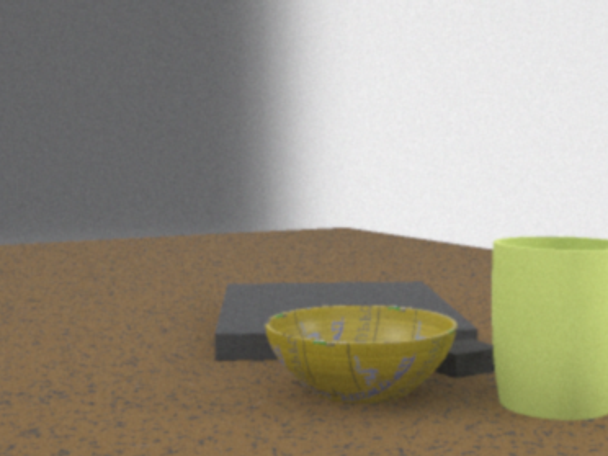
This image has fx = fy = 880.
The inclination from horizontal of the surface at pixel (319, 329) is 65 degrees.
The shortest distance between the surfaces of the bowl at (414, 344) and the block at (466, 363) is 1.8 centimetres.
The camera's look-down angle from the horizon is 5 degrees.
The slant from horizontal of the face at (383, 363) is 67 degrees.
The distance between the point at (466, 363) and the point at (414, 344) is 10.4 centimetres.
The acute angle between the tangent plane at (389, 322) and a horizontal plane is 70 degrees.
